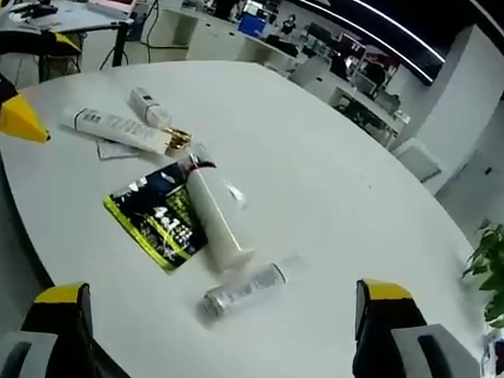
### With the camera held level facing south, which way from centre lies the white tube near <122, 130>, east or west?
east

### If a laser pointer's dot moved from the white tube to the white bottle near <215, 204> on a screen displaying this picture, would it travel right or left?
right

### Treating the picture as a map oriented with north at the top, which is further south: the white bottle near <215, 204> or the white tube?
the white bottle

